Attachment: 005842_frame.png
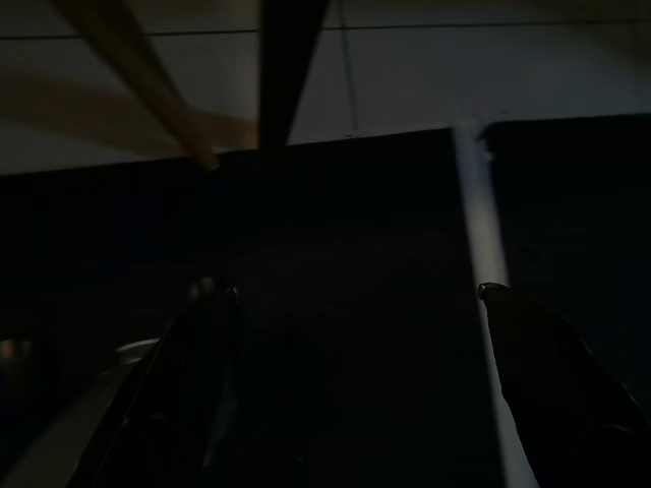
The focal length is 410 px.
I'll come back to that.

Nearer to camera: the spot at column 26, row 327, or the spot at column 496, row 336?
Going with the spot at column 496, row 336.
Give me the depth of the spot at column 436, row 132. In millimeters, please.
It's 709 mm away.
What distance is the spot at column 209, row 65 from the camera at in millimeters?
Roughly 630 mm.
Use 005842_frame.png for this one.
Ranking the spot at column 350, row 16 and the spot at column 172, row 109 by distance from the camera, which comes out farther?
Looks like the spot at column 350, row 16.
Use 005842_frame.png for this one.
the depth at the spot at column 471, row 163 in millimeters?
It's roughly 721 mm from the lens.
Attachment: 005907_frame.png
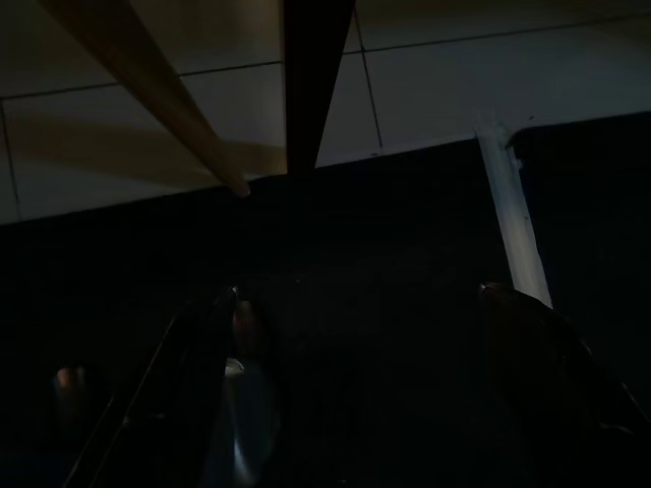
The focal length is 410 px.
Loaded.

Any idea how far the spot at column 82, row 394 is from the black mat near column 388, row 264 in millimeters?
Close to 509 mm.
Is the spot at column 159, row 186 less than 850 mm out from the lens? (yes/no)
Yes.
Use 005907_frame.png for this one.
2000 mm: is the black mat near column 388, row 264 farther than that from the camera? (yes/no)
No.
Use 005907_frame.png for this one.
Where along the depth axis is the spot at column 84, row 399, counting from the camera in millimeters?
Around 604 mm.
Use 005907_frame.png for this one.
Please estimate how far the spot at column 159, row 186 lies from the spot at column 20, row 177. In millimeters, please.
roughly 213 mm
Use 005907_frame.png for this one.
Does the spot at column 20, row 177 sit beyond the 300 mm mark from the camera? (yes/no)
Yes.
